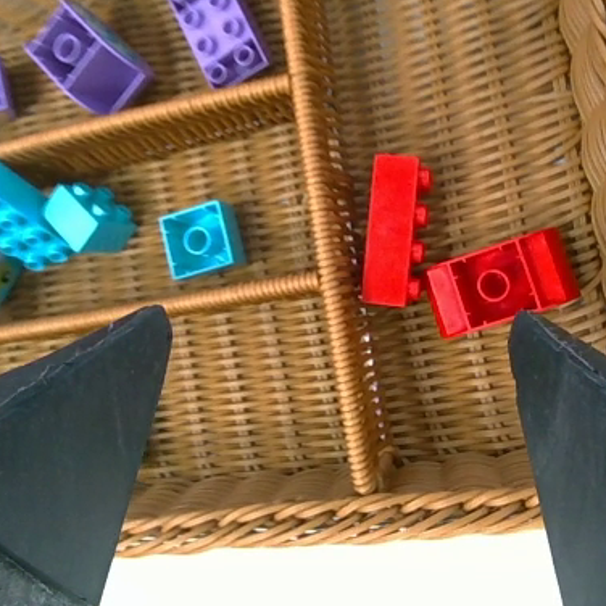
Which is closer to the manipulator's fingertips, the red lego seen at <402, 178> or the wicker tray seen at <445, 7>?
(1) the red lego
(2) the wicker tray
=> 1
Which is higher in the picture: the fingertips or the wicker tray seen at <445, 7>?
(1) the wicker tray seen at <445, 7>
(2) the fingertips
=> 1
